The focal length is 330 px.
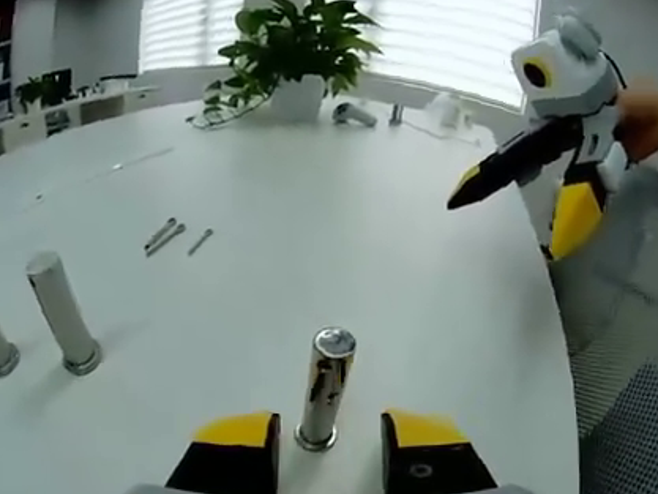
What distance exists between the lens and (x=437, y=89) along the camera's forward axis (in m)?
2.086

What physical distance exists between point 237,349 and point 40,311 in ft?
0.490

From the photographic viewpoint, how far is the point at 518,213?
1.444 feet

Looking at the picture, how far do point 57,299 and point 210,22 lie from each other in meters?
3.572

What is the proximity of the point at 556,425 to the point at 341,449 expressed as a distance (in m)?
0.128

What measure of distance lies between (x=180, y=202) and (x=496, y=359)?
1.056ft

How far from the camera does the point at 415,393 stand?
160 millimetres

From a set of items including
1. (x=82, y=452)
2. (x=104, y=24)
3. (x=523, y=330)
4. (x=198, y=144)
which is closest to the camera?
(x=82, y=452)

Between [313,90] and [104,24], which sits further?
[104,24]

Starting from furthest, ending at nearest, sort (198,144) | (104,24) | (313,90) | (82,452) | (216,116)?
(104,24) > (313,90) > (216,116) > (198,144) > (82,452)

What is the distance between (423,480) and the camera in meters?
0.061

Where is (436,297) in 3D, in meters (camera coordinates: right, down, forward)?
(0.079, 0.037, 0.237)

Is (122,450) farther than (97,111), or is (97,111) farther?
(97,111)

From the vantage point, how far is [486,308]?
0.231 meters

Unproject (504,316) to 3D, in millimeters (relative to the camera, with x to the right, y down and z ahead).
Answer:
(133, 51, 224)

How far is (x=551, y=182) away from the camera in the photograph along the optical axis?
1974mm

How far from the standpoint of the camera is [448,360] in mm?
182

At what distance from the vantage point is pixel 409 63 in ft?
6.915

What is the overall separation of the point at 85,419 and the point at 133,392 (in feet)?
0.100

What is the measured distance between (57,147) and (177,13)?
11.032ft

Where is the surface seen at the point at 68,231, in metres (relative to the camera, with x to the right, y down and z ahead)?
(-0.254, -0.020, 0.254)

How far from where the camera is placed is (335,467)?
0.393ft

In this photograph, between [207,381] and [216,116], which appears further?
[216,116]
